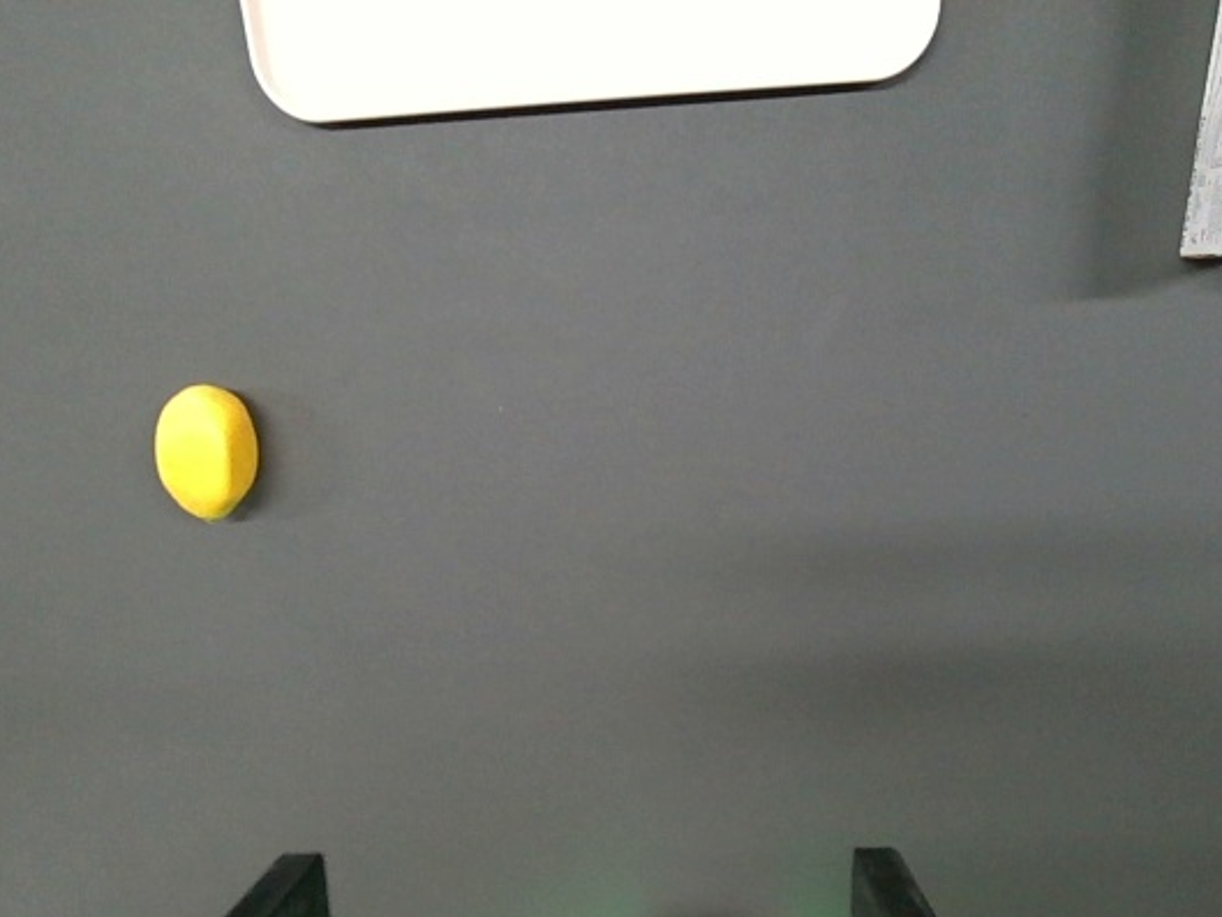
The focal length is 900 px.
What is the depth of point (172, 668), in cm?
63.0
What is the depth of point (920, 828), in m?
0.63
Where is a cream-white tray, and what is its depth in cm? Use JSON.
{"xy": [597, 56], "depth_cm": 49.8}
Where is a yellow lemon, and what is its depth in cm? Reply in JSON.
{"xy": [209, 451], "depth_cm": 55.1}
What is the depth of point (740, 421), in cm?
55.4
